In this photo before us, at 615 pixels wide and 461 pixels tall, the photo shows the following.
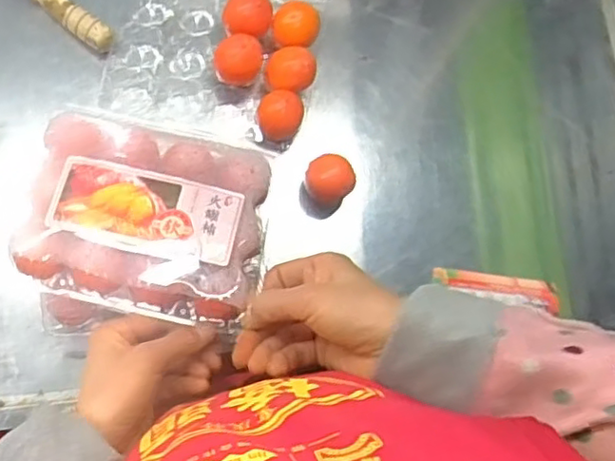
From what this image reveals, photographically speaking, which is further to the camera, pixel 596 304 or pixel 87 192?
pixel 596 304

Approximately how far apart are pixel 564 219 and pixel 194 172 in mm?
564

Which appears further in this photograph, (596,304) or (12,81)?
(596,304)

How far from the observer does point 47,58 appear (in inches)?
22.49

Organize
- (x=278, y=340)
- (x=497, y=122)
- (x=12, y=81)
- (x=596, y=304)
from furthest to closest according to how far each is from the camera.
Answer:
1. (x=497, y=122)
2. (x=596, y=304)
3. (x=12, y=81)
4. (x=278, y=340)

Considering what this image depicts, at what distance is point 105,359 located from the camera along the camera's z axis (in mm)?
408

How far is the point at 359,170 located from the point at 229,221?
21.3 cm

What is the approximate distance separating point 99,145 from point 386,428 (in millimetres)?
305

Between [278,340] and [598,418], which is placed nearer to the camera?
[598,418]

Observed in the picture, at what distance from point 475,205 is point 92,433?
864 mm

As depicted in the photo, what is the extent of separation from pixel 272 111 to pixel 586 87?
0.430 meters

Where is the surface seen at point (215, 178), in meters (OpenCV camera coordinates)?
(-0.071, -0.039, 0.460)

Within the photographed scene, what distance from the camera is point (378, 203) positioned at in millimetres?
616

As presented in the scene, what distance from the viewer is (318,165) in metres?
0.561

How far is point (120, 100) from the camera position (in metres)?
0.571

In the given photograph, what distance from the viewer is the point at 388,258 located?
608 millimetres

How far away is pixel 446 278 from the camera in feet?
1.919

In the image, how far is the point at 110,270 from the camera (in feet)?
1.379

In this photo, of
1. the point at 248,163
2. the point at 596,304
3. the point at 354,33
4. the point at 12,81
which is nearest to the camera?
the point at 248,163

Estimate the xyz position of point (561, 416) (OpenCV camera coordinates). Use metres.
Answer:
(0.128, 0.097, 0.350)

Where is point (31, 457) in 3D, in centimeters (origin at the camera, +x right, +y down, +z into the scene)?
(-16.1, 13.3, 33.4)

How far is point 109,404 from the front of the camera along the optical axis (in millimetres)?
382

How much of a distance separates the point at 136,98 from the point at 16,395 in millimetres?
296
